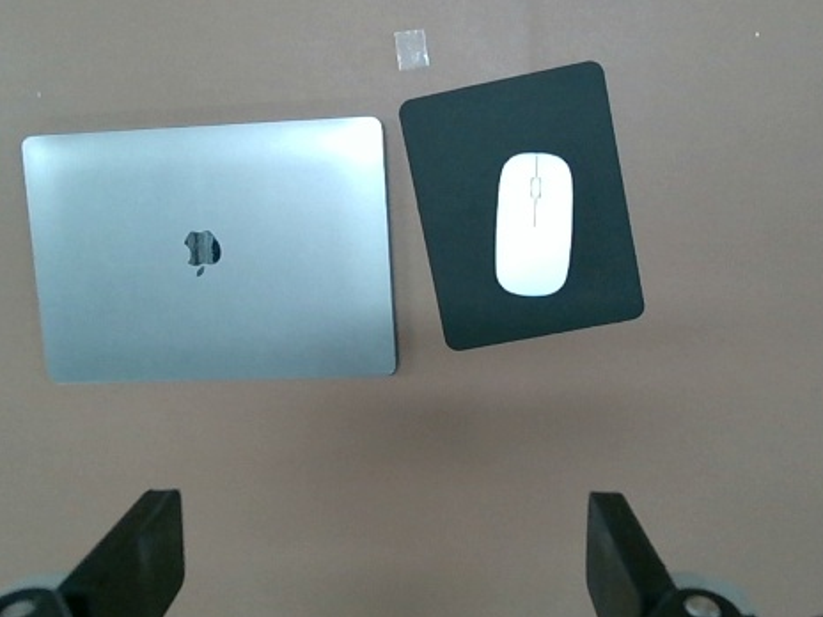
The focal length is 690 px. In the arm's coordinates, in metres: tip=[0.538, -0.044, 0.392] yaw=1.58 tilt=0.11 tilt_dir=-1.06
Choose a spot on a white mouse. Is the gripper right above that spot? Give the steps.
White mouse: pixel (532, 226)
Spot straight below the gripper: (462, 256)
Gap right in the picture ≈ 0.056 m
Gap up in the picture ≈ 0.024 m
Picture right, in the arm's axes = (cos(yaw), sin(yaw)) = (cos(1.58), sin(1.58)) = (-0.009, 1.000)
Picture up, in the arm's axes = (-sin(yaw), cos(yaw)) = (-1.000, -0.009)
Move = gap right × picture right + gap up × picture up = 0.056 × (-0.009, 1.000) + 0.024 × (-1.000, -0.009) = (-0.025, 0.056) m
New position = tip + move = (0.538, -0.044) + (-0.025, 0.056) = (0.513, 0.012) m
Length of the move = √((-0.025)² + 0.056²) = 0.061 m
Lined up (within 0.02 m)? 0.061 ≥ 0.02, so no
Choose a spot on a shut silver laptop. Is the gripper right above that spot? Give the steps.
Shut silver laptop: pixel (210, 247)
Spot straight below the gripper: (462, 256)
Gap right in the picture ≈ -0.206 m
Gap up in the picture ≈ 0.011 m
Picture right, in the arm's axes = (cos(yaw), sin(yaw)) = (cos(1.58), sin(1.58)) = (-0.009, 1.000)
Picture up, in the arm's axes = (-sin(yaw), cos(yaw)) = (-1.000, -0.009)
Move = gap right × picture right + gap up × picture up = -0.206 × (-0.009, 1.000) + 0.011 × (-1.000, -0.009) = (-0.009, -0.206) m
New position = tip + move = (0.538, -0.044) + (-0.009, -0.206) = (0.529, -0.250) m
Length of the move = √((-0.009)² + (-0.206)²) = 0.206 m
Lined up (within 0.02 m)? 0.206 ≥ 0.02, so no
